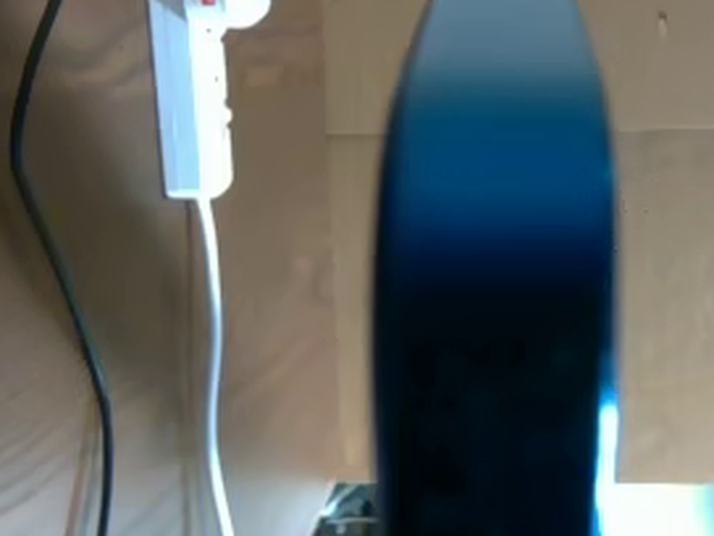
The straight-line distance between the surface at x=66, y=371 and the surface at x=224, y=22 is 21.5 cm.
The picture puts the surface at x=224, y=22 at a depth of 51.1 cm.
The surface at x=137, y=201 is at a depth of 50.8 cm.
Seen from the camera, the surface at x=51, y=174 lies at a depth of 41.9 cm.
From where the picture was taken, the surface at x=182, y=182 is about 54.3 cm away.
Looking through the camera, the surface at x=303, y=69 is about 87.4 cm away.
